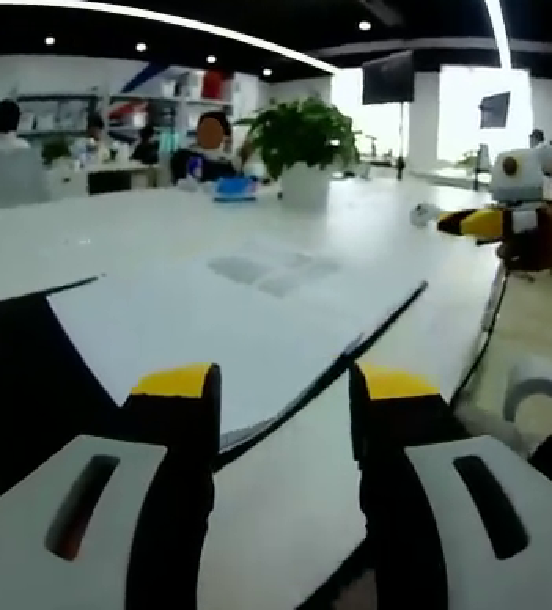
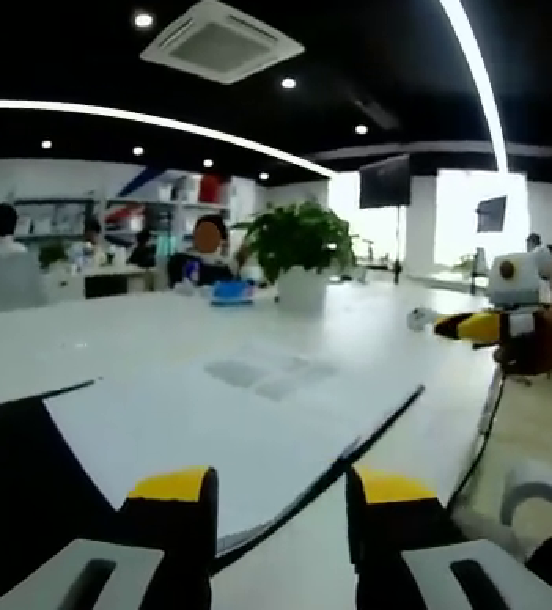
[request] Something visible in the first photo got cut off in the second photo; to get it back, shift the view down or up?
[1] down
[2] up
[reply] [1] down
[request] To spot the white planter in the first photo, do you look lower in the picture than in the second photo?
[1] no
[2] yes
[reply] [1] no
